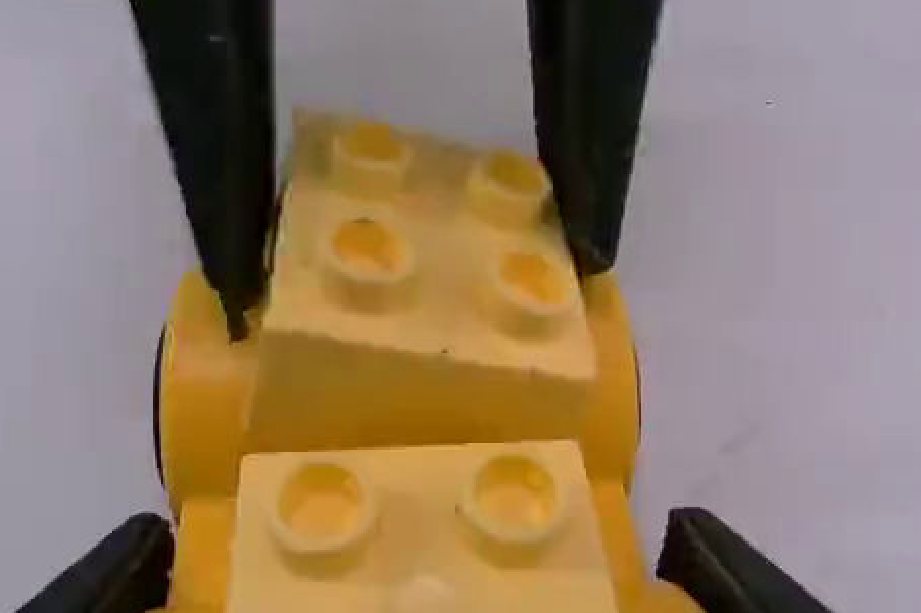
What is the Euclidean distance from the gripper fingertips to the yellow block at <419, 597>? 2.8 cm
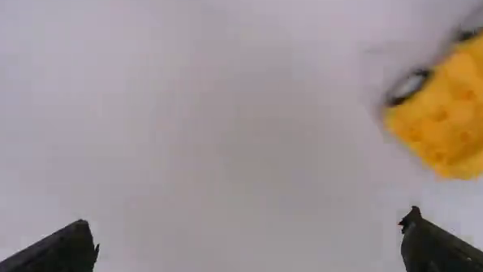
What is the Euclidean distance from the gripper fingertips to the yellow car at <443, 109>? 13.4 cm
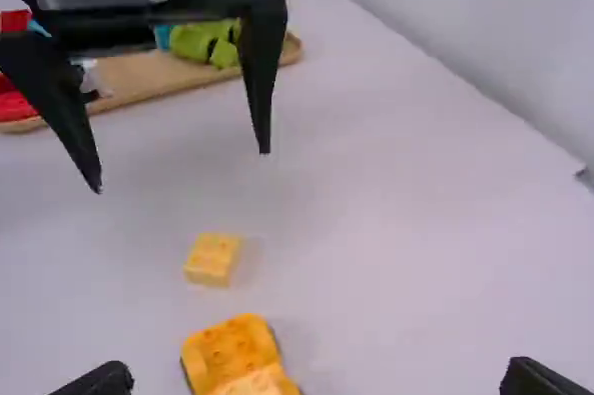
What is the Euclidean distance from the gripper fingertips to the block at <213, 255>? 22.2 cm
